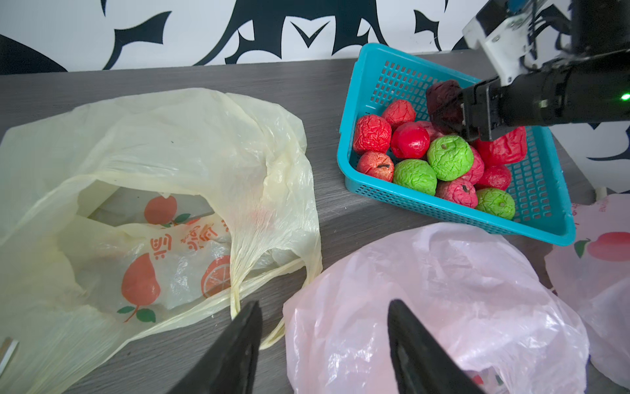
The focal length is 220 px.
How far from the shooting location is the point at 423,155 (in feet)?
1.22

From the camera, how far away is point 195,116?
0.861 ft

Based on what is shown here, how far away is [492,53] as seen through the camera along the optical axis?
0.835 feet

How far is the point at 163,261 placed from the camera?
263 millimetres

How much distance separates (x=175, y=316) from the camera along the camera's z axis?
24.9cm

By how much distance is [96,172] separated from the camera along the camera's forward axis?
162mm

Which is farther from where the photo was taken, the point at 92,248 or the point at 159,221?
the point at 159,221

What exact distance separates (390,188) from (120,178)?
26.8 centimetres

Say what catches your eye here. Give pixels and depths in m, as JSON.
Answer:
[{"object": "yellow bag", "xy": [188, 136], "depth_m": 0.236}]

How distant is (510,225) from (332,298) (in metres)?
0.26

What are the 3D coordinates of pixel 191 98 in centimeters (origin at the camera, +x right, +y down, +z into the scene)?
(-15.8, -10.7, 27.3)

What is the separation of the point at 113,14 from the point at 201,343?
47.0 cm

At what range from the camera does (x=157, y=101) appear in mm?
252

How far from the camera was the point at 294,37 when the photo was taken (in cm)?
46.5

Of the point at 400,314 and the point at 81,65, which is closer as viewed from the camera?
the point at 400,314

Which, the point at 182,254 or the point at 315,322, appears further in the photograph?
the point at 182,254

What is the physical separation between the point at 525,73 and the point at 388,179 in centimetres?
19.2

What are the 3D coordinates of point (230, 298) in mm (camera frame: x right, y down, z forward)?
(-111, 126, 275)
